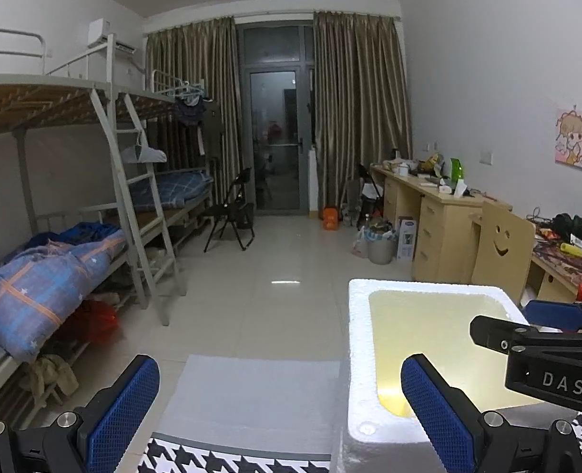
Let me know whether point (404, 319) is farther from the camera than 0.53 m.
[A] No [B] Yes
[A]
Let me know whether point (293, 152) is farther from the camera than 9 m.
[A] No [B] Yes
[A]
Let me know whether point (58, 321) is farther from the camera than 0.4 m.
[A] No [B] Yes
[B]
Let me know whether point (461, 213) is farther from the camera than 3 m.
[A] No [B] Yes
[A]
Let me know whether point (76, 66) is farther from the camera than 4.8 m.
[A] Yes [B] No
[B]
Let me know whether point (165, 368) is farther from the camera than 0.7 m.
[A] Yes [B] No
[A]
